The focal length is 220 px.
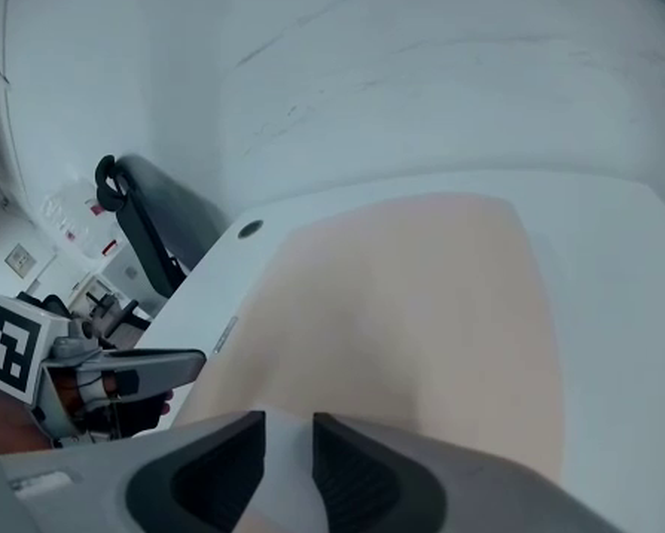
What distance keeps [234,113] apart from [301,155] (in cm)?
18.0

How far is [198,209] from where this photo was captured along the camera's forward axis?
68.7 cm

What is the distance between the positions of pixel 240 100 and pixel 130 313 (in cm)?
107.2

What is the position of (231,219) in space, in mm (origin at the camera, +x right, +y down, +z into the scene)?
(-322, -160, 681)

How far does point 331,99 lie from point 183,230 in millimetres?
761

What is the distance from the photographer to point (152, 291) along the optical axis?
1.05 metres

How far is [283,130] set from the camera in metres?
0.44

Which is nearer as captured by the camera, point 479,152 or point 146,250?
point 479,152

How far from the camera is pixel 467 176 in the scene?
1.236ft

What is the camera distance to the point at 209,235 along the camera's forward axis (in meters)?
0.78

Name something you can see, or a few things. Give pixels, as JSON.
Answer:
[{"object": "wall", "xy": [88, 52]}]

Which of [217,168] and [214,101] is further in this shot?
[217,168]

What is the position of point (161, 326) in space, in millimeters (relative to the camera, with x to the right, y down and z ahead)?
(-336, 113, 353)

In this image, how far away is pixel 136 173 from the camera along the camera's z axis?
2.067 feet

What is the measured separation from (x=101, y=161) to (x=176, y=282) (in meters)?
0.51

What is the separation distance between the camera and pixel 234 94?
0.40m

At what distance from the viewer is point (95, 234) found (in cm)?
79.4

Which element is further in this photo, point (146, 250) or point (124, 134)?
point (146, 250)
